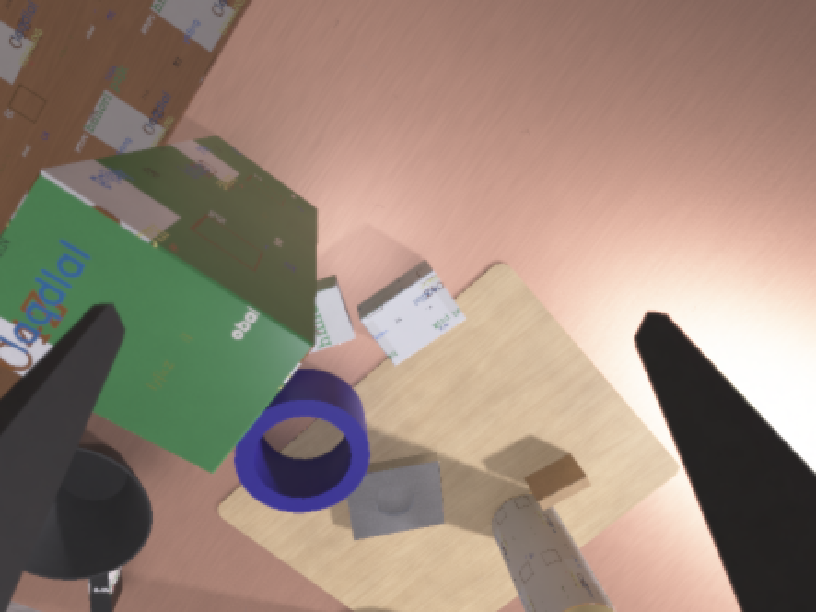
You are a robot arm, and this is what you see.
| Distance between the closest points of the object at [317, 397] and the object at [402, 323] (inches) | 2 |
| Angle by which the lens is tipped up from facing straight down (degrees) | 24 |
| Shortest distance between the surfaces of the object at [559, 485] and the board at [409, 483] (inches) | 3 |
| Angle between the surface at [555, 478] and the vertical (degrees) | 1 |
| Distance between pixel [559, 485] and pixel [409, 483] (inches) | 5 |
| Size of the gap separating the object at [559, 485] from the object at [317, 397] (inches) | 7 |
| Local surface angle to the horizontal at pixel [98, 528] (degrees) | 54 |
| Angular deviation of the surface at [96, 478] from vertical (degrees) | 90 |
